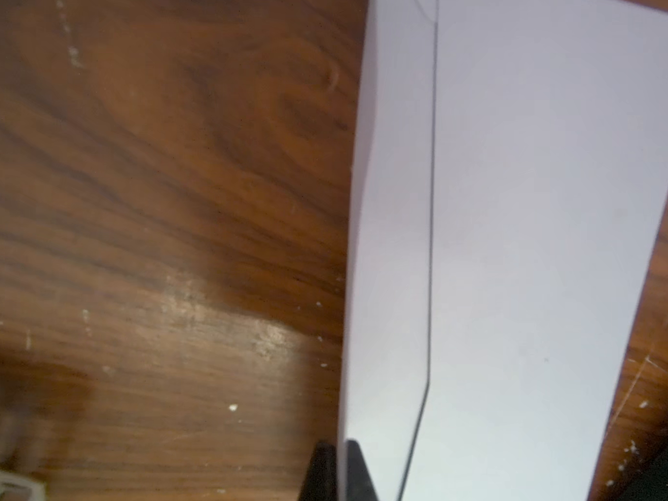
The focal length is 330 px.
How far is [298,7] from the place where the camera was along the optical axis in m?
0.08

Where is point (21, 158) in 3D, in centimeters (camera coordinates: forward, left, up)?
(8.1, 7.7, 2.1)

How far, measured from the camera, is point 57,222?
0.09m

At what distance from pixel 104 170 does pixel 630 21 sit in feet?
0.49

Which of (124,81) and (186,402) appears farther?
(186,402)

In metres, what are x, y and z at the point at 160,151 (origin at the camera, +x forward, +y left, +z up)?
(0.087, 0.046, 0.024)

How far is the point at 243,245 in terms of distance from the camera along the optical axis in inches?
3.96

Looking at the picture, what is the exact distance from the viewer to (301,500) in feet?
0.23

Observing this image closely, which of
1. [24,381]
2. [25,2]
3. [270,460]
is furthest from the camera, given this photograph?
[270,460]

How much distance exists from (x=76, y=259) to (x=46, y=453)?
0.07 m

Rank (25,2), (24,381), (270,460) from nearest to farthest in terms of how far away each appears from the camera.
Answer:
(25,2), (24,381), (270,460)

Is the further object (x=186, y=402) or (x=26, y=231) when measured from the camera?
(x=186, y=402)

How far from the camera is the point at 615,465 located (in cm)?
19.6

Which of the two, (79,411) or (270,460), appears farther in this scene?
(270,460)

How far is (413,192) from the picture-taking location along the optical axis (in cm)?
10.0

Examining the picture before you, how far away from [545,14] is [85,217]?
13.3 cm

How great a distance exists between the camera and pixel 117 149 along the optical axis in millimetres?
85

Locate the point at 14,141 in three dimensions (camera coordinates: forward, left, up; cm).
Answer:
(7.9, 7.7, 2.5)

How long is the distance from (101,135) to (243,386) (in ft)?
0.28

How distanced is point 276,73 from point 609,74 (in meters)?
0.10

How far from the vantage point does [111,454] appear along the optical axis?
11.7 cm

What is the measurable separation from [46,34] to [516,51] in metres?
0.12

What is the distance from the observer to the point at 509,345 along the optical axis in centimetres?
12.1
